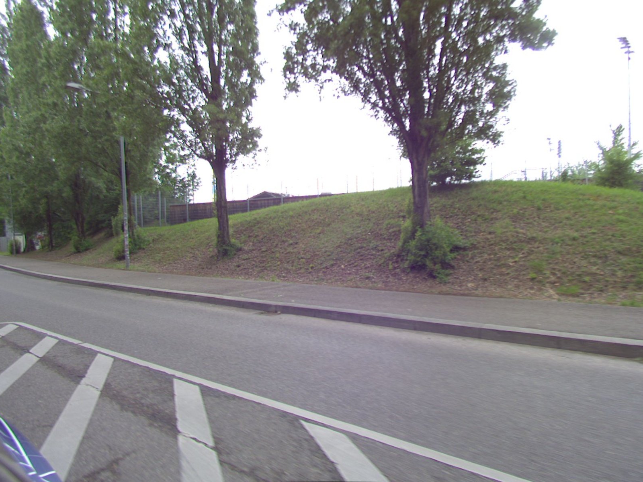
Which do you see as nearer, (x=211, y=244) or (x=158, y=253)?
(x=211, y=244)

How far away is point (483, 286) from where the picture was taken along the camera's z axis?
32.7 feet

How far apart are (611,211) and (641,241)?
192 centimetres

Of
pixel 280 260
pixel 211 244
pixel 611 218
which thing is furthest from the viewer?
pixel 211 244

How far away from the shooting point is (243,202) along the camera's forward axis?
94.9 feet

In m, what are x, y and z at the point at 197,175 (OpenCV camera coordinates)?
(-12.49, -6.40, 40.67)

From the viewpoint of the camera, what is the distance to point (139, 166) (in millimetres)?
23697

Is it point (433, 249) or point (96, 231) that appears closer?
point (433, 249)

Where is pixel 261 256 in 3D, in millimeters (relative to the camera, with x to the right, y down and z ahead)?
(-2530, 620, 17130)

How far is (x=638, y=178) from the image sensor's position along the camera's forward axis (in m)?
14.3

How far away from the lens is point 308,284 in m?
12.7

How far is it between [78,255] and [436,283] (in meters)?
29.8

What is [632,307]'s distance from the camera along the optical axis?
7082 millimetres

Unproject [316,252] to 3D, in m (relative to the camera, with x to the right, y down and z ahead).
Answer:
(-0.18, 0.43, 15.30)

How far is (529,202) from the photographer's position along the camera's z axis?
1308cm

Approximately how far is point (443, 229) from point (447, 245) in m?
0.59

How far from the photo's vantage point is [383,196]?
58.3 feet

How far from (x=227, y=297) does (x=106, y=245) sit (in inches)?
993

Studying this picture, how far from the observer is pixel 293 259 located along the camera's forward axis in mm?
15488

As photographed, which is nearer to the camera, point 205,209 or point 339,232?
point 339,232

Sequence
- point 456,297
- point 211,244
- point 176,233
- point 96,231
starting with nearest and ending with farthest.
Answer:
1. point 456,297
2. point 211,244
3. point 176,233
4. point 96,231

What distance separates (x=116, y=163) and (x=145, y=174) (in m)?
2.24

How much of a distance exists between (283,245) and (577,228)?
10.8 meters
